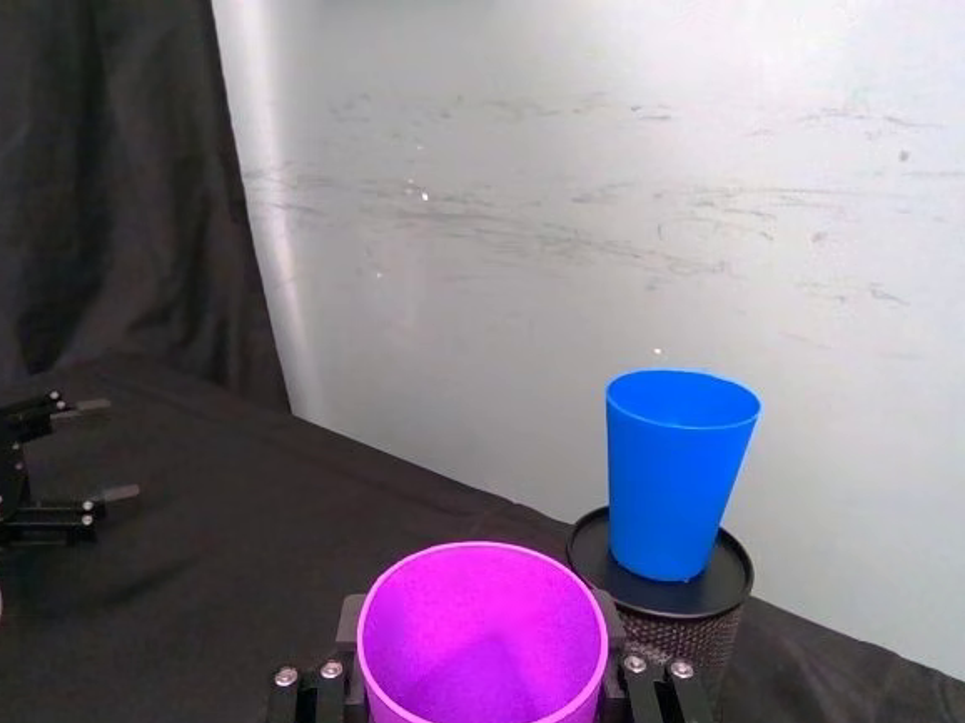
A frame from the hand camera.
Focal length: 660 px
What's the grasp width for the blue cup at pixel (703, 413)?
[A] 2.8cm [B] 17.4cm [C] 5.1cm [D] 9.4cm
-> C
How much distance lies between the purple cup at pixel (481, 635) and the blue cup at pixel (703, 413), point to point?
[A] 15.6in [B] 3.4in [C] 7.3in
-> C
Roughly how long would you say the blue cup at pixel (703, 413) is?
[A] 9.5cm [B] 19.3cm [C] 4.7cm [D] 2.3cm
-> A
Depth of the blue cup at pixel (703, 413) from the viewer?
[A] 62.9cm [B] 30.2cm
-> B
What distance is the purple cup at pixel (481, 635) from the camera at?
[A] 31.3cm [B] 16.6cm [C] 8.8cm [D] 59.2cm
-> B
